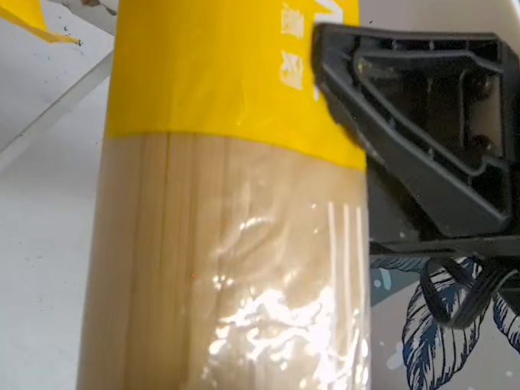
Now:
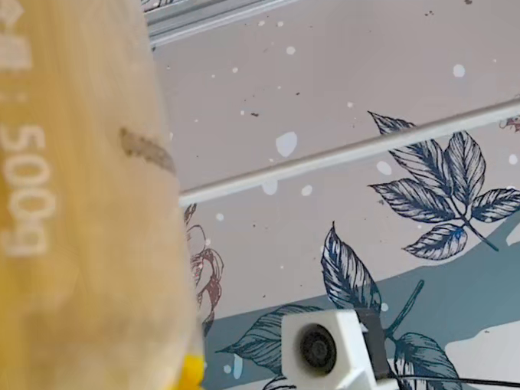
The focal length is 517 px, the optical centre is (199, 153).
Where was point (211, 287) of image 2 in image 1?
hidden
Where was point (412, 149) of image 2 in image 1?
hidden
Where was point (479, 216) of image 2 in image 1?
out of view
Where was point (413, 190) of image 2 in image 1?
hidden
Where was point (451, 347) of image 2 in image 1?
out of view
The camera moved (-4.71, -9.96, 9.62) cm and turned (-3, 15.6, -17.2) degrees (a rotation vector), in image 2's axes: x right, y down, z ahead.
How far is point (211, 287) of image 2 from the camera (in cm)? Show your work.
Match in image 1: hidden, so can't triangulate
Depth ≈ 73.0 cm
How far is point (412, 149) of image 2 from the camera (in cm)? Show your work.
Match in image 1: hidden, so can't triangulate
Depth ≈ 70.1 cm
